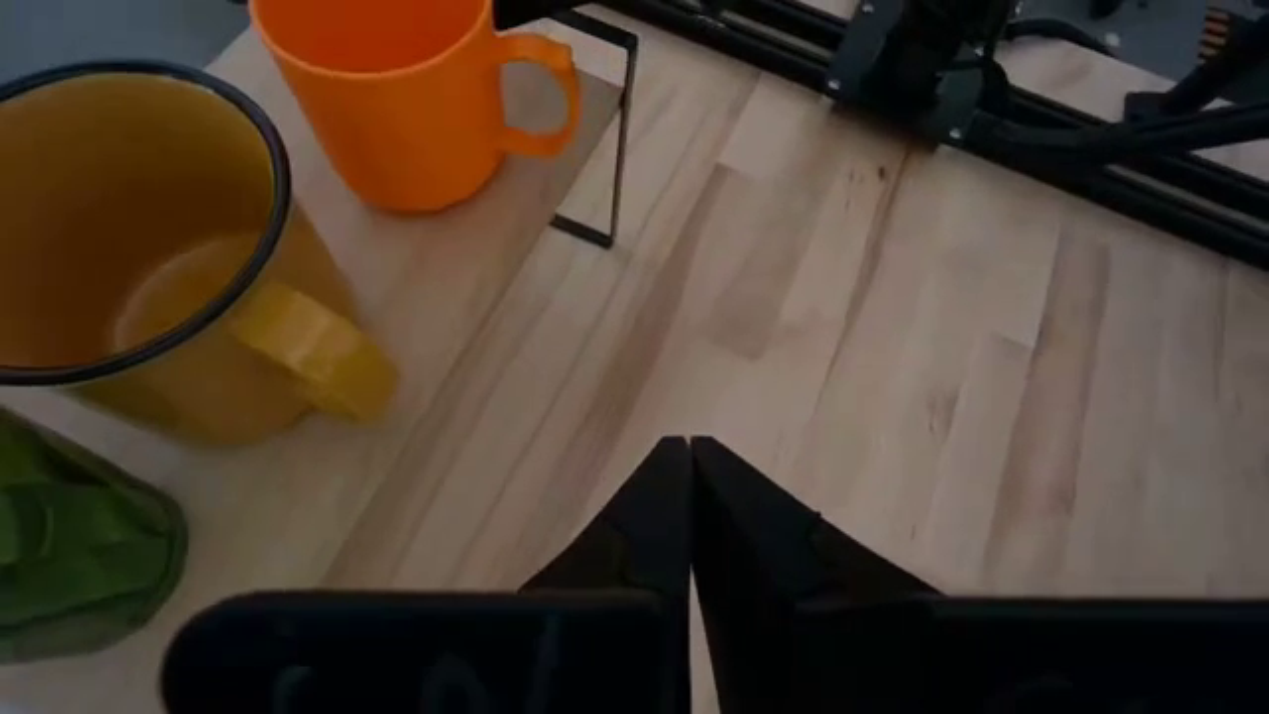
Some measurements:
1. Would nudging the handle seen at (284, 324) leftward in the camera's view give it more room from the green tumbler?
No
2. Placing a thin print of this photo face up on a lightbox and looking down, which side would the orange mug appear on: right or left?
Left
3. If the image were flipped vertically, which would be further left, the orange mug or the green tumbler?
The green tumbler
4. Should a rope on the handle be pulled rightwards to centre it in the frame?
Yes
